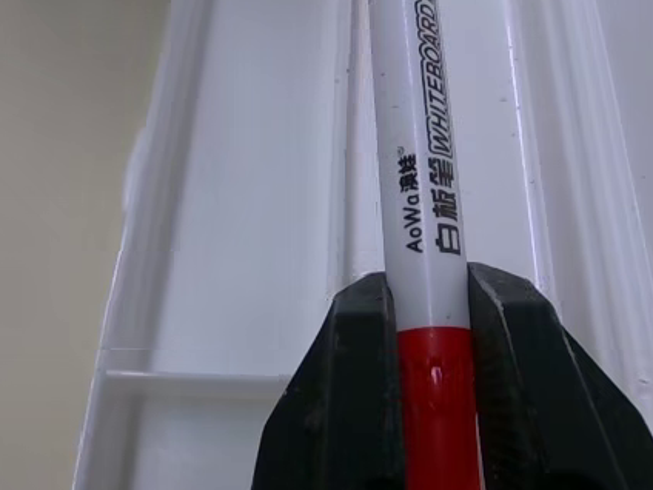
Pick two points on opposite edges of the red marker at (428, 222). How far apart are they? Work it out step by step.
Real size ~ 1.2 cm
Endpoints: (382, 227), (460, 220)
Size in pixels = sqrt((460 - 382)**2 + (227 - 220)**2) = 78 px
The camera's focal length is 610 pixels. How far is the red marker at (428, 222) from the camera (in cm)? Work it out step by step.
Depth = focal length * real size / size in pixels = 610 * 1.2 / 78 = 9.4 cm
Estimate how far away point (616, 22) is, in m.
0.16
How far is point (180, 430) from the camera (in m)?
0.12
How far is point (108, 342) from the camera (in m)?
0.12
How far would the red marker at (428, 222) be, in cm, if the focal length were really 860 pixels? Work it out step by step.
Depth = focal length * real size / size in pixels = 860 * 1.2 / 78 = 13.2 cm
